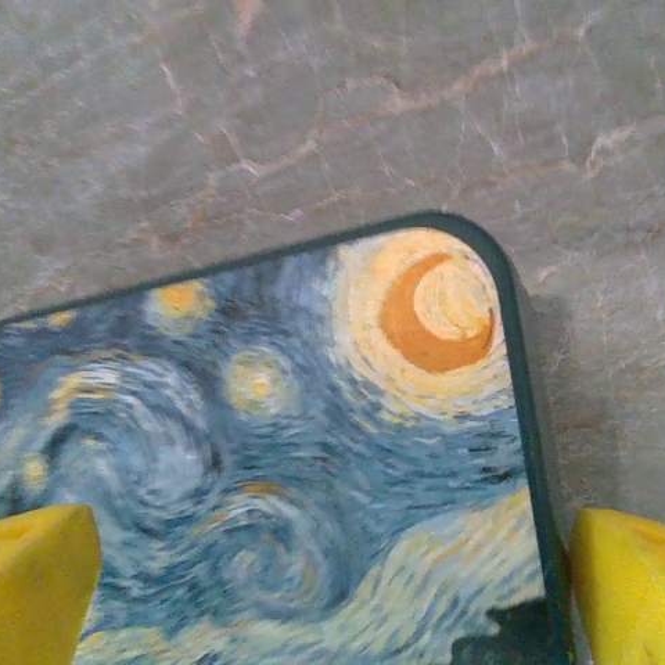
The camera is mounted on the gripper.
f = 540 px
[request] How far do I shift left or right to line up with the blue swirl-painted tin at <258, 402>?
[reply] 16 mm left
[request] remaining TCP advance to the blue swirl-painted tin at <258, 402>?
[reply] approximately 29 mm
